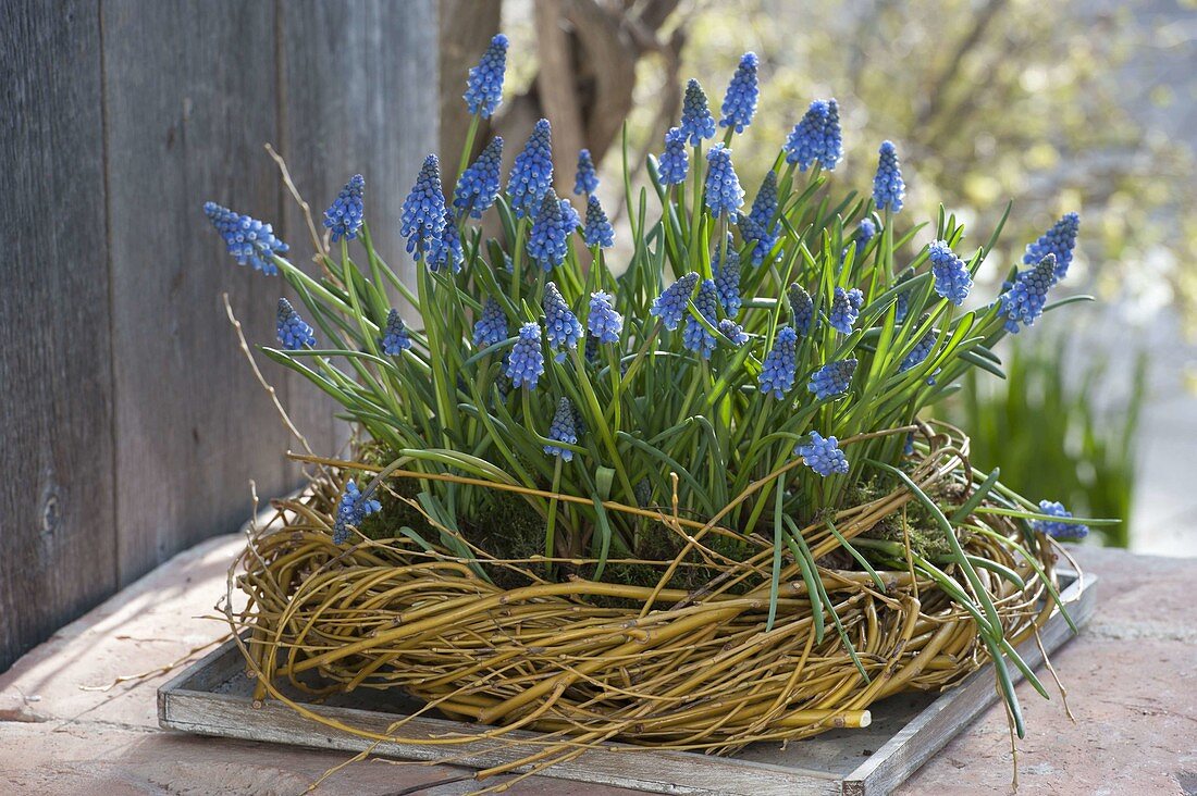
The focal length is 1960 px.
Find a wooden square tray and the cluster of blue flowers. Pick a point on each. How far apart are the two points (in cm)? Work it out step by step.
Wooden square tray: pixel (625, 765), depth ~ 77.1 cm
Cluster of blue flowers: pixel (531, 171), depth ~ 79.2 cm
Gap across the image ~ 23.9 cm
Depth gap = 79.2 - 77.1 = 2.1 cm
Distance = sqrt(gap across the image**2 + depth gap**2) = sqrt(23.9**2 + 2.1**2) = 24.0 cm
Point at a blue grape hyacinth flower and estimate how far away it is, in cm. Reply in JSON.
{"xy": [423, 212], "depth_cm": 77.5}
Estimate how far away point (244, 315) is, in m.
1.158
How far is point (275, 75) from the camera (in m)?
1.171
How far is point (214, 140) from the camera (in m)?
1.113
